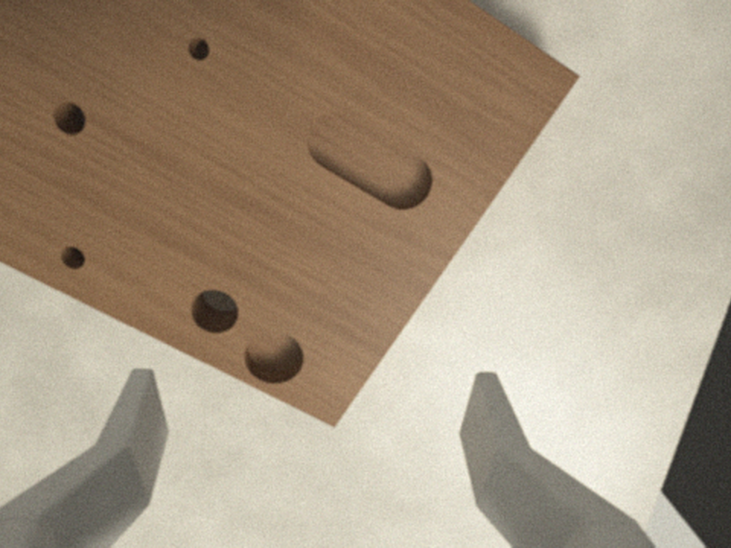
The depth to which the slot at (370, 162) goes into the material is 0.7 centimeters.
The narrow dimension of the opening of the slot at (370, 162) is 2.2 centimeters.
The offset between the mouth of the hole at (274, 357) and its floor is 1.1 centimeters.
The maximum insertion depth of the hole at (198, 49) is 1.2 centimeters.
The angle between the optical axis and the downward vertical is 20 deg.
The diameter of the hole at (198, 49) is 0.8 centimeters.
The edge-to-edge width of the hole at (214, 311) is 2.0 centimeters.
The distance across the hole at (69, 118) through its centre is 1.2 centimeters.
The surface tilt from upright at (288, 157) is 90 deg.
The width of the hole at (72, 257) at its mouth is 1.0 centimeters.
